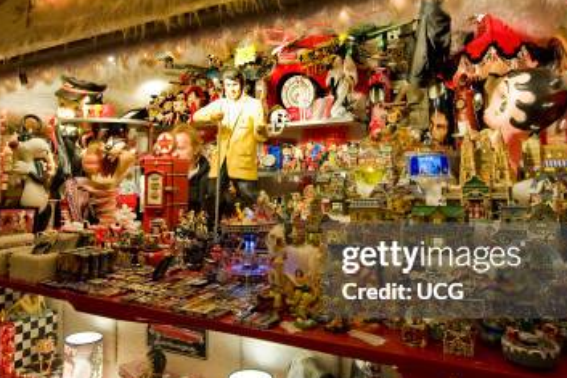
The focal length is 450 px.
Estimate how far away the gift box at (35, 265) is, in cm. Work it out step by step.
Opposite edges: (8, 267), (55, 268)
Physical size ≈ 22.6 cm
Size in pixels = √((55 - 8)² + (268 - 267)²) = 47 px
Distance = focal length × physical size / size in pixels = 450 × 22.6 / 47 = 216.4 cm
